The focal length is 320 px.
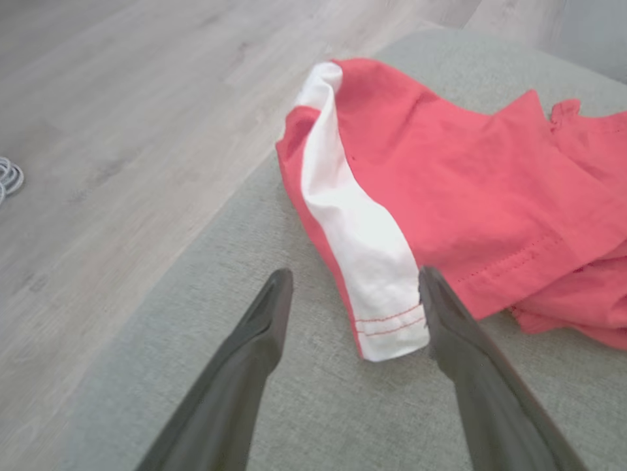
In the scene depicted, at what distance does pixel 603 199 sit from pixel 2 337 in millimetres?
756

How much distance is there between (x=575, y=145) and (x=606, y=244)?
0.085 m

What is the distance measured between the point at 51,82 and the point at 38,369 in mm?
723

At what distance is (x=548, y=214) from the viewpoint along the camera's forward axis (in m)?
0.129

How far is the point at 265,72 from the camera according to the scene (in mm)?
867

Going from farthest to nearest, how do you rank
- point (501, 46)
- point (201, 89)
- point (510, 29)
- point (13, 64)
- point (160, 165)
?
point (510, 29) → point (13, 64) → point (201, 89) → point (160, 165) → point (501, 46)

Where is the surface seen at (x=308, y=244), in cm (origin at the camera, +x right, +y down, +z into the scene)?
(-0.2, 0.5, 18.2)

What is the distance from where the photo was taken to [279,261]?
18.0 cm

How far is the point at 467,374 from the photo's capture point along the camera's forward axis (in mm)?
66

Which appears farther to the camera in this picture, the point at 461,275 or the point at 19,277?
the point at 19,277

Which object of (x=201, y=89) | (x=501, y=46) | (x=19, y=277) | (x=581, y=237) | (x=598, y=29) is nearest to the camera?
(x=581, y=237)

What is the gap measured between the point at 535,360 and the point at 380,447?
81 mm

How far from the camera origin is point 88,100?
82.0cm

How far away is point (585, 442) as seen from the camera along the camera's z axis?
114 mm

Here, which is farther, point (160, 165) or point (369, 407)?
point (160, 165)

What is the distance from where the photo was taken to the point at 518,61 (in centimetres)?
26.9

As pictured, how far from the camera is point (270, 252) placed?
185mm

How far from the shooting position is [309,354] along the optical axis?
14.9 cm

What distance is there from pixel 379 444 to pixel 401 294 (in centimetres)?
6.4

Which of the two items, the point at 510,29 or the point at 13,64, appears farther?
the point at 510,29

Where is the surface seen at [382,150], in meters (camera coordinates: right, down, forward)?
(0.037, -0.046, 0.171)

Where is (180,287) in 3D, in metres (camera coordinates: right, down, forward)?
(-0.074, 0.029, 0.187)
